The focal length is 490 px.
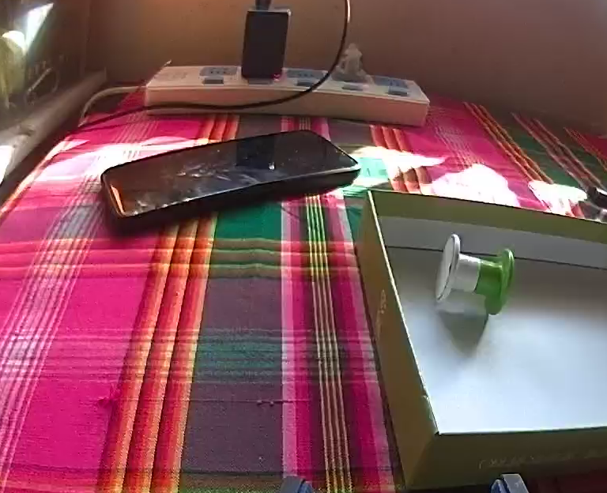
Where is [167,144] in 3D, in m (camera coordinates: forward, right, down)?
(0.366, -0.107, -0.082)

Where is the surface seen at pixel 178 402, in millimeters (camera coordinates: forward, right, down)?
(178, -50, 57)

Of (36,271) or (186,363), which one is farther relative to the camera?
(36,271)

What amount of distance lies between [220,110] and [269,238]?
0.203m

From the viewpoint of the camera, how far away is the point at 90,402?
6.86 inches

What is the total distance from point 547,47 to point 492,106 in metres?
0.110

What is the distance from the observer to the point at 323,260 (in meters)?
0.255

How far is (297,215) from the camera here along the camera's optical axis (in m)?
0.289

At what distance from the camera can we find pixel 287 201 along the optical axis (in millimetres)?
302

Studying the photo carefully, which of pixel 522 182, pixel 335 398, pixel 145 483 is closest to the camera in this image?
pixel 145 483

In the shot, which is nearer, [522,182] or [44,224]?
[44,224]

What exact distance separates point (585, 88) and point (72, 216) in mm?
597

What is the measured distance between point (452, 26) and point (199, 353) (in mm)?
504

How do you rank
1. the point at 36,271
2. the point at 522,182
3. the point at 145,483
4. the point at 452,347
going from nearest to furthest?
the point at 145,483, the point at 452,347, the point at 36,271, the point at 522,182

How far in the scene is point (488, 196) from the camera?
0.335m

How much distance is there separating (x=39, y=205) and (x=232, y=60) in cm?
34.5

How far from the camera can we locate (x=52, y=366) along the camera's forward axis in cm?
18.7

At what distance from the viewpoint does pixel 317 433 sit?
6.71 inches

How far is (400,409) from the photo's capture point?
164mm

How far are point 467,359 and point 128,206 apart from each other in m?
0.199

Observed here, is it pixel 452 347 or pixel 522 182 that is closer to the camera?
pixel 452 347

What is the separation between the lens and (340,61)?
18.29 inches

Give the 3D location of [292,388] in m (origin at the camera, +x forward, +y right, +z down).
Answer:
(0.187, -0.005, 0.055)
